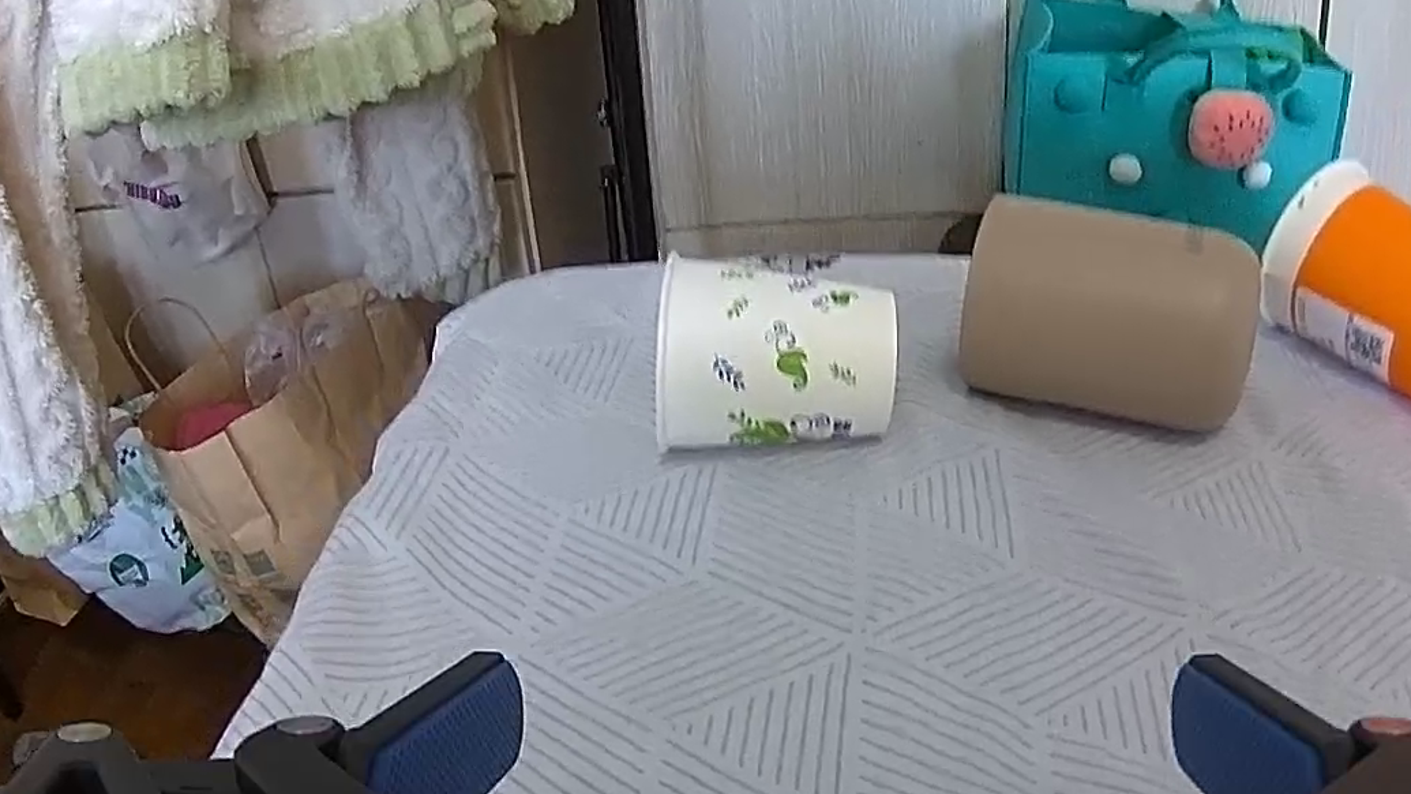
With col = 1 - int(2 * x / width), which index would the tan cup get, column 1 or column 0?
Column 0.
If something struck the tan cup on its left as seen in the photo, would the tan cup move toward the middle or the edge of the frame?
The edge.
